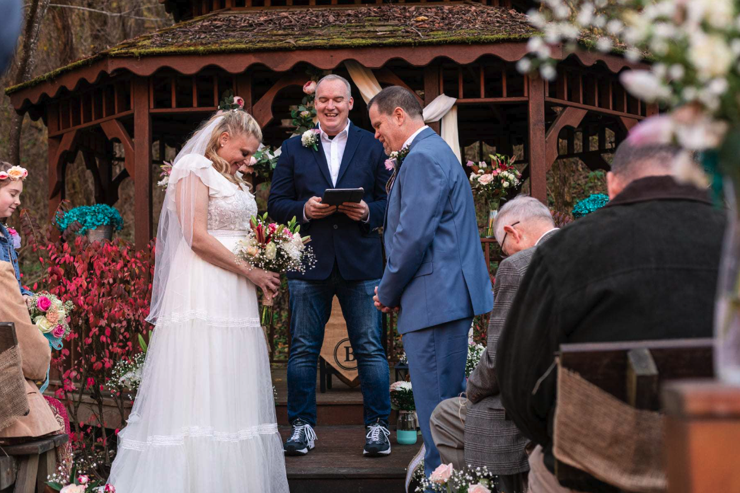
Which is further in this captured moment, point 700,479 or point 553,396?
point 553,396

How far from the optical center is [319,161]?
5.86m

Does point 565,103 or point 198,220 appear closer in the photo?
point 198,220

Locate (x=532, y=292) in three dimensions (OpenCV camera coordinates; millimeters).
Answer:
(521, 149, 2537)

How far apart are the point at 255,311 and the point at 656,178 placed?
121 inches

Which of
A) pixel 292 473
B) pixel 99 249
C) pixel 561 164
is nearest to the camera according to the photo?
pixel 292 473

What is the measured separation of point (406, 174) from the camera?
447cm

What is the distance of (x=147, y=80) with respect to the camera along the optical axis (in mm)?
7781

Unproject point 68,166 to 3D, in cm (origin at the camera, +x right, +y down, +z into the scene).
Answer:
(-543, -145, 1422)

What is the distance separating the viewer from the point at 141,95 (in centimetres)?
777

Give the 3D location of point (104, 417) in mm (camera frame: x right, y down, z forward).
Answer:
(-2220, 1433, 6621)

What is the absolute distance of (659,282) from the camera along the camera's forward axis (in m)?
2.26

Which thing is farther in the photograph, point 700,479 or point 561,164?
point 561,164

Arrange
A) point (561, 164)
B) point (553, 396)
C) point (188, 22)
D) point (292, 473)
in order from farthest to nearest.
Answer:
point (561, 164)
point (188, 22)
point (292, 473)
point (553, 396)

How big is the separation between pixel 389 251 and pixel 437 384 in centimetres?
80

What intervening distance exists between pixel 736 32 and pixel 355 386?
21.9ft

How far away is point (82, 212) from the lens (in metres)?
7.95

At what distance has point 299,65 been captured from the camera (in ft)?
24.8

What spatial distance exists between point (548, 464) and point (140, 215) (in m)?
5.91

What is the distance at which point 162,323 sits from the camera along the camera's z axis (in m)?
4.79

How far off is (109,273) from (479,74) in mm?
4215

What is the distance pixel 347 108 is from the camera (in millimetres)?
5883

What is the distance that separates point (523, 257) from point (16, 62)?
41.5 feet
